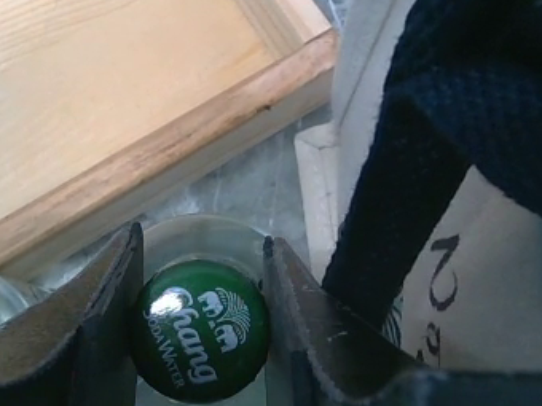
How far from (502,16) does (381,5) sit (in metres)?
0.10

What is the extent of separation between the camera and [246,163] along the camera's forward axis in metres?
0.31

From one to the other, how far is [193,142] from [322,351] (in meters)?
0.19

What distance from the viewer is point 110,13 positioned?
0.32 meters

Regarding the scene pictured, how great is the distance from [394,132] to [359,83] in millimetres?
138

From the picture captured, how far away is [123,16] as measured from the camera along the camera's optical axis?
316 mm

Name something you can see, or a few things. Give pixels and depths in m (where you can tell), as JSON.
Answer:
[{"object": "navy handle", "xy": [539, 61], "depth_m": 0.064}, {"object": "green-capped glass bottle", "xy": [198, 330]}]

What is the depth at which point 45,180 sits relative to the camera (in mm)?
296

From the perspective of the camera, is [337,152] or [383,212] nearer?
[383,212]

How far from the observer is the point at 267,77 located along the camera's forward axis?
0.873ft

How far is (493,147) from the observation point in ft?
0.22

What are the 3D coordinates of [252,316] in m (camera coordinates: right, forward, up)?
(-0.003, 0.095, -0.017)

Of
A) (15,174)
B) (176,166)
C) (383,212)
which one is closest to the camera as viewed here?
(383,212)

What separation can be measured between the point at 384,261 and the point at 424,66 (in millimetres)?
40

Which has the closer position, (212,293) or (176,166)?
(212,293)

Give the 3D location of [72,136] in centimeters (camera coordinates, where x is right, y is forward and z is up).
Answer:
(-9.8, 30.1, 3.3)

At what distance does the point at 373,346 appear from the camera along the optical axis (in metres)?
0.08

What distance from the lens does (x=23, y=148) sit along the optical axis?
0.30 meters
